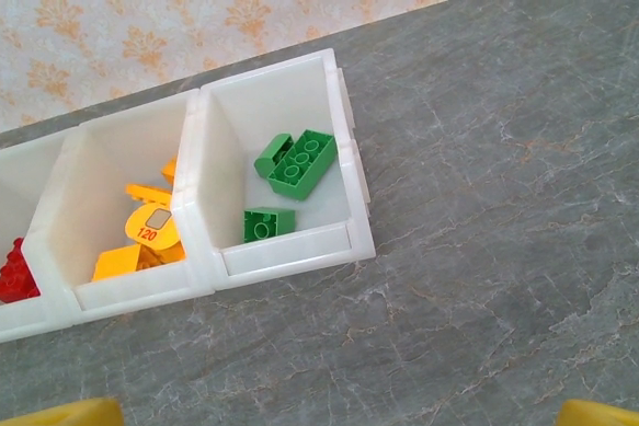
Q1. If the robot pushed the blocky green lego at (264, 223) sideways toward the red lego at (16, 285), would it push to the right or left, as seen by the camera? Format: JSON
A1. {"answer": "left"}

Q2. If your gaze crosses the photo side to side and lands on the red lego at (16, 285) earlier than the blocky green lego at (264, 223), which edge is it heading toward, right or left? Format: JSON
A2. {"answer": "right"}

